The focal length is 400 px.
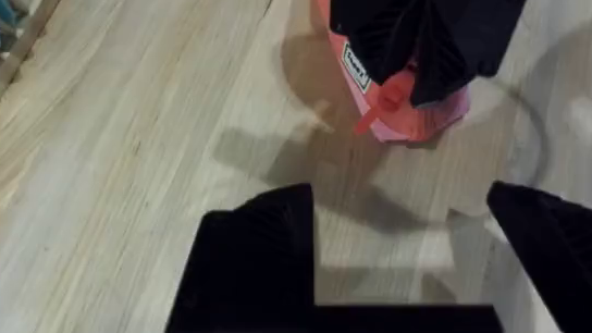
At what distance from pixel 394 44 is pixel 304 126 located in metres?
0.125

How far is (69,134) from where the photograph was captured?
1.129ft

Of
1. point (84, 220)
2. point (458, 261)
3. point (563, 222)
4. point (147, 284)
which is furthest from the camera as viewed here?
point (84, 220)

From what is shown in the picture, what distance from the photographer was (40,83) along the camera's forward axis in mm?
365

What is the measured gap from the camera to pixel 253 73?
34.3 centimetres

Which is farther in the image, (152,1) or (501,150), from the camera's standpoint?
(152,1)

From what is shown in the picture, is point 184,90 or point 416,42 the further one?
point 184,90

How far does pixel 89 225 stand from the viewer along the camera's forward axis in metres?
0.315

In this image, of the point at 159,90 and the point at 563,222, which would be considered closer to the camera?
the point at 563,222

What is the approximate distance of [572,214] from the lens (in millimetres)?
167

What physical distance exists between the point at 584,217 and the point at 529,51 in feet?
0.675

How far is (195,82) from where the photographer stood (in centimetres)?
34.6

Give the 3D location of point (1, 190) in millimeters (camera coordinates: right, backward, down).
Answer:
(-241, -334, 20)

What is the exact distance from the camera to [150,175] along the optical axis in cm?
32.3

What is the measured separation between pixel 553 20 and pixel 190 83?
313 mm

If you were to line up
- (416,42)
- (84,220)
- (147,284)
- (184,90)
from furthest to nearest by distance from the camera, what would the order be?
(184,90) > (84,220) > (147,284) > (416,42)

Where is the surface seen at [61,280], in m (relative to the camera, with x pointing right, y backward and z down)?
(-0.175, -0.304, 0.085)

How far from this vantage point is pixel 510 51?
1.054ft

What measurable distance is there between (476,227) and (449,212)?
20 millimetres

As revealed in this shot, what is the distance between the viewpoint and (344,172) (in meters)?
0.304

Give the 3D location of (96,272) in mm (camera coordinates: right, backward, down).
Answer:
(-149, -302, 79)

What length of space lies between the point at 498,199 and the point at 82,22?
389 millimetres

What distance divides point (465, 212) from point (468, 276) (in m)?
0.045
